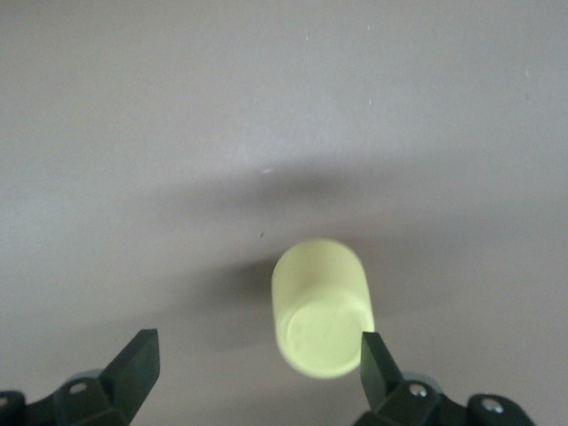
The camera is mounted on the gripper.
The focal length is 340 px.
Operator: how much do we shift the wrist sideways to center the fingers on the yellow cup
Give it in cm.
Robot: 3 cm right.
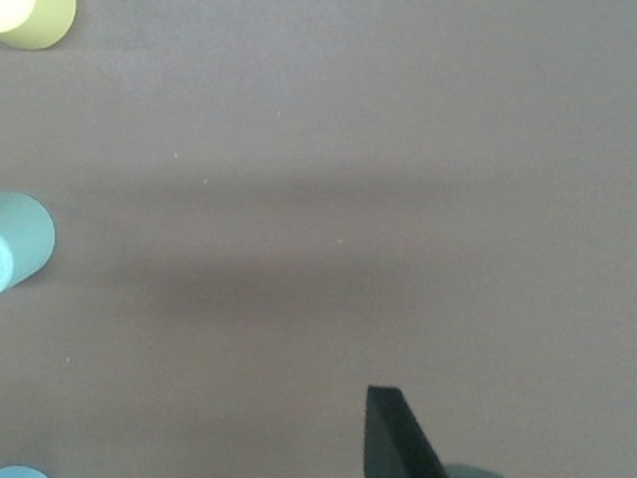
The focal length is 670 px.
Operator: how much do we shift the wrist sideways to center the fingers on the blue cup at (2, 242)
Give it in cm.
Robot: 14 cm left.
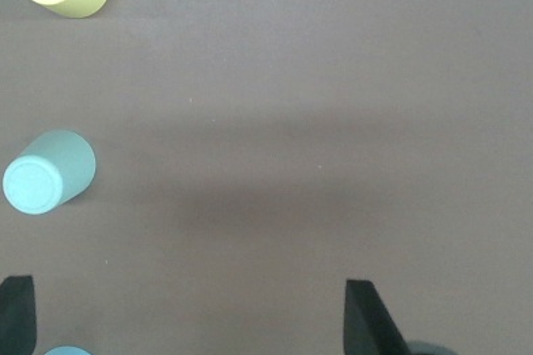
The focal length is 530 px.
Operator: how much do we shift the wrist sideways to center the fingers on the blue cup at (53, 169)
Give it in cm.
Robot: 15 cm left.
